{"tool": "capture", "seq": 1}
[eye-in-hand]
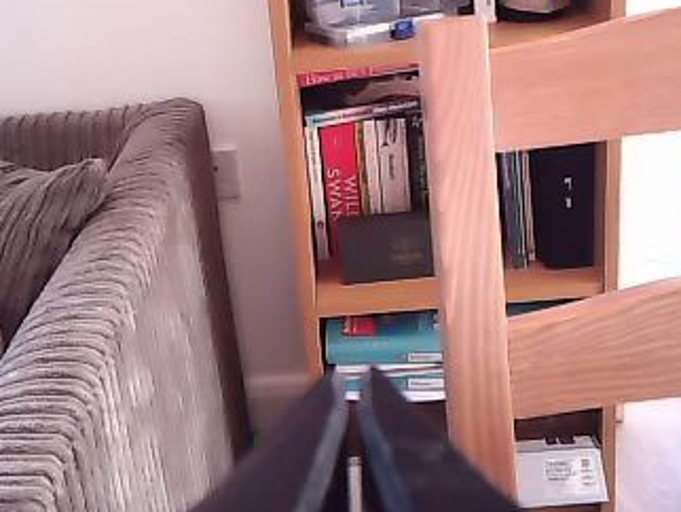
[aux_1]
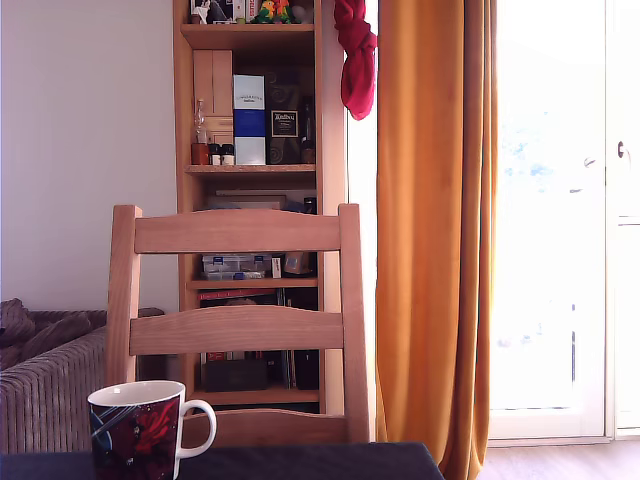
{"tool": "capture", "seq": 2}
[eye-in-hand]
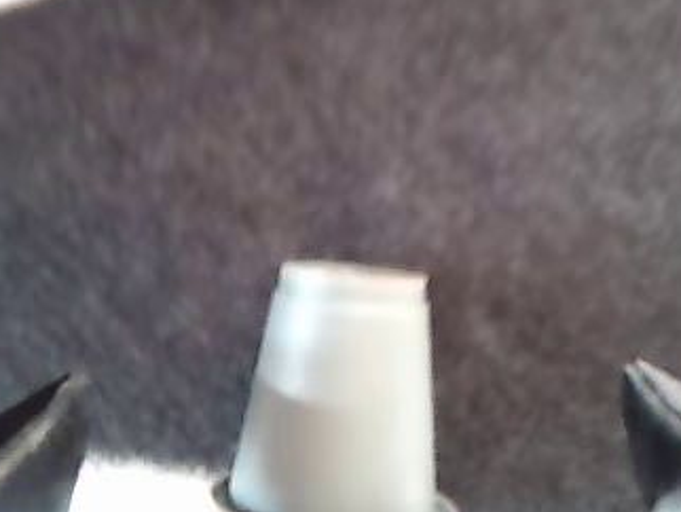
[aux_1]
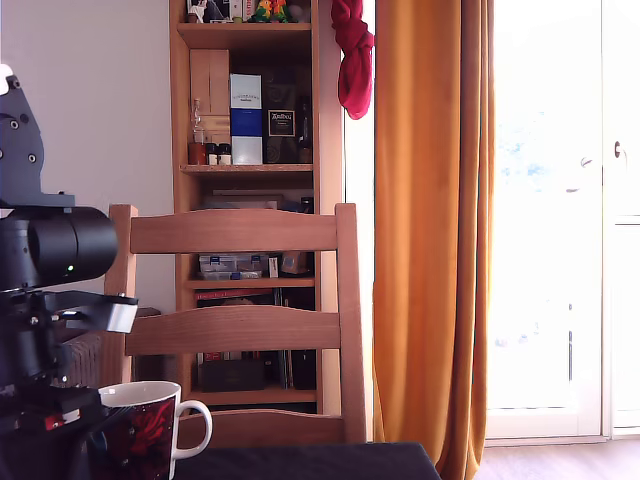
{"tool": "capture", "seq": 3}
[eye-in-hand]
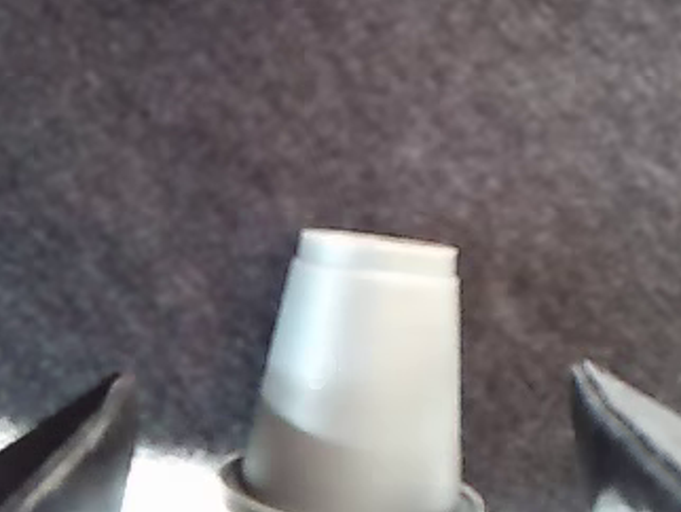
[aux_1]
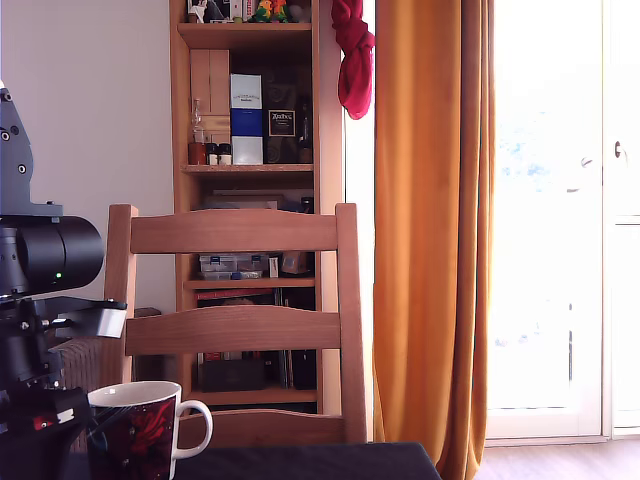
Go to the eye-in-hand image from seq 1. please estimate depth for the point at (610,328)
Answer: 0.466 metres.
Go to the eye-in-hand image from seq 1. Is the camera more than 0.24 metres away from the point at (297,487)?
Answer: No.
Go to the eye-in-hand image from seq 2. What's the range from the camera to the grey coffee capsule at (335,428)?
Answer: 0.136 metres.
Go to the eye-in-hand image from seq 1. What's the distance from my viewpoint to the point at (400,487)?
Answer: 0.098 metres.
